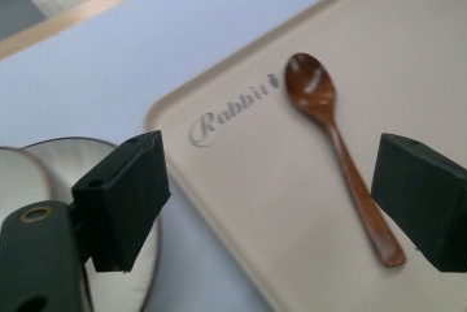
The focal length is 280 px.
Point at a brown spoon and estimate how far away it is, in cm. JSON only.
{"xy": [309, 86], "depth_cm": 24.0}
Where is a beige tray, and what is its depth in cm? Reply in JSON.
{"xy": [409, 52], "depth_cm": 26.5}
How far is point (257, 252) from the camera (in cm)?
18.2
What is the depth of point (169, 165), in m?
0.223
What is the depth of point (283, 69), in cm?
27.1
